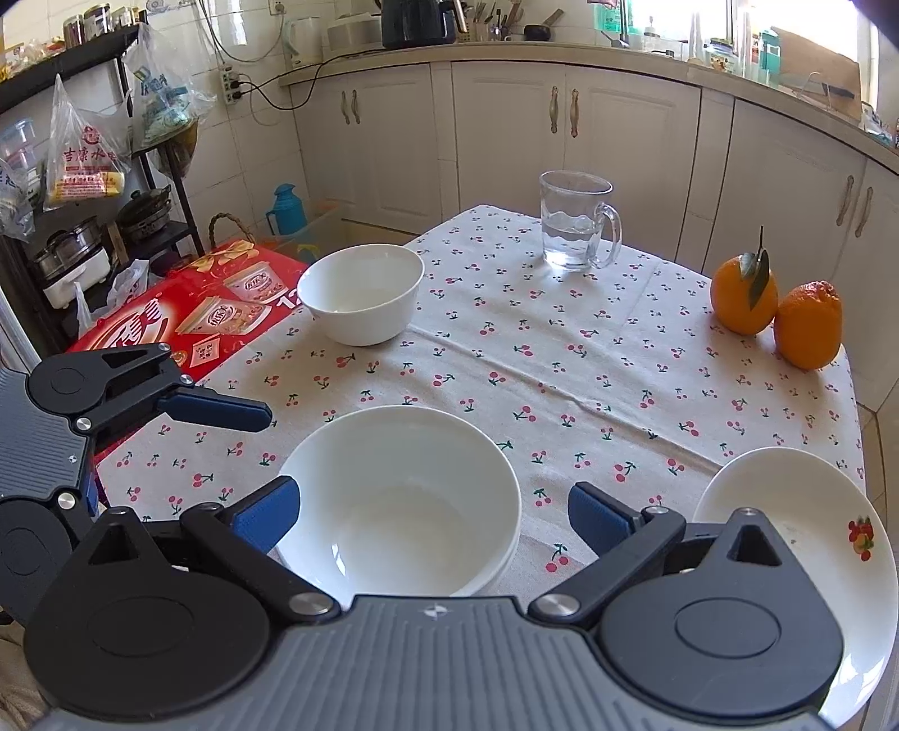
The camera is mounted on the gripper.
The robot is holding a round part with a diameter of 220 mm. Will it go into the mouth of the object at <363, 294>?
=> no
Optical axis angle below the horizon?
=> 42 degrees
